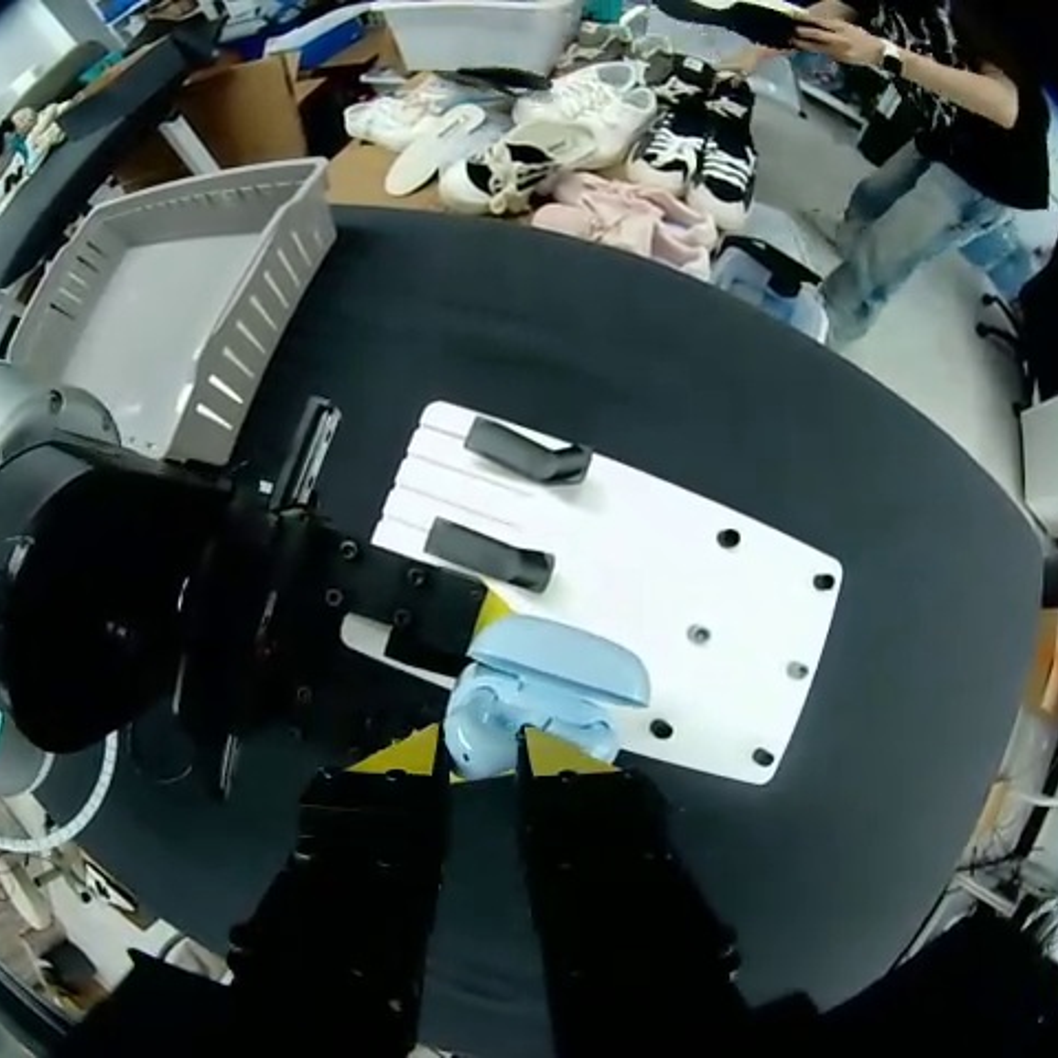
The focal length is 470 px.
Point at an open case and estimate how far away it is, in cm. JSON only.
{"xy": [534, 686], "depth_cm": 10.4}
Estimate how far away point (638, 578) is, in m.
0.260
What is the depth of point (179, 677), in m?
0.115
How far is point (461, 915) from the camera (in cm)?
25.9
